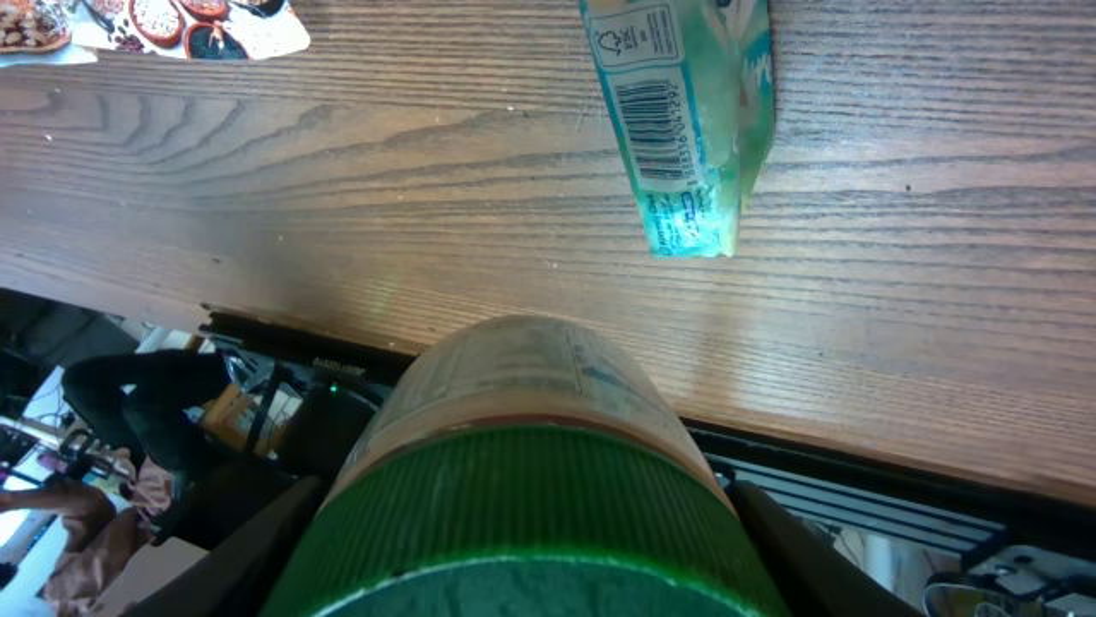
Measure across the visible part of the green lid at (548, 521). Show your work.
Actual size ≈ 5.5 cm
Edge pixels: (314, 521), (737, 521)
Size in the image = 737 - 314 = 423 px
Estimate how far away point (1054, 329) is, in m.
0.192
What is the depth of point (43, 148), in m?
0.338
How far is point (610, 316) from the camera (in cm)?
27.6
